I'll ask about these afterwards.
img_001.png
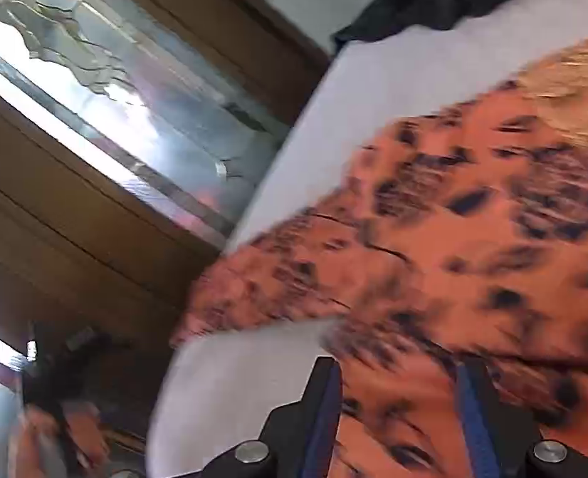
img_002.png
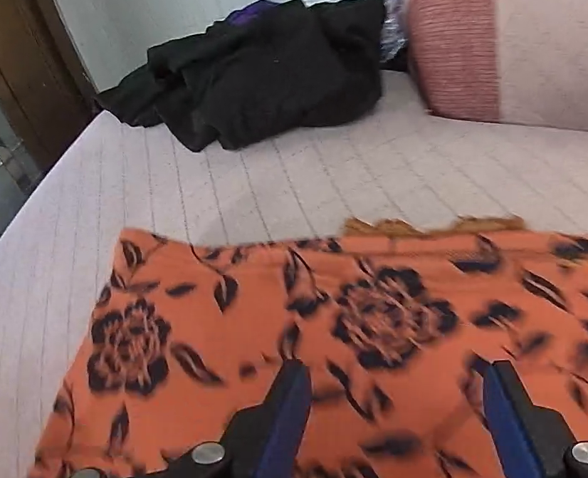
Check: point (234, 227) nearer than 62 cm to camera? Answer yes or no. yes
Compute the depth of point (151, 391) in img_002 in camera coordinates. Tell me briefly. Approximately 24.2 cm.
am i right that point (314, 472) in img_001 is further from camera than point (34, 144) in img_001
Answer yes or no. no
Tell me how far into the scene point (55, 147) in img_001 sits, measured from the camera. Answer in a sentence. The camera is 75.4 cm from point (55, 147) in img_001.
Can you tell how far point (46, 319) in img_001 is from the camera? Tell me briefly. Around 74.5 cm.
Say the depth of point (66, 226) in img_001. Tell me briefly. Estimated at 76.6 cm.
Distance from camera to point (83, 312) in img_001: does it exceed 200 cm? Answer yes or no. no
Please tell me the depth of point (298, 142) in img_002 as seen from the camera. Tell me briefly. About 40.7 cm.
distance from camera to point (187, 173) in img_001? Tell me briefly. Estimated at 89.8 cm.
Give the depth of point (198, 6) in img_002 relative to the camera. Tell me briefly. Maybe 79.3 cm.
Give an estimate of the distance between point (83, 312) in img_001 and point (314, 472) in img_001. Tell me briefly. ~82.1 cm
